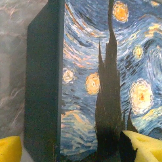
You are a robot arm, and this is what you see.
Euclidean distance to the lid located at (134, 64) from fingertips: 6.1 centimetres
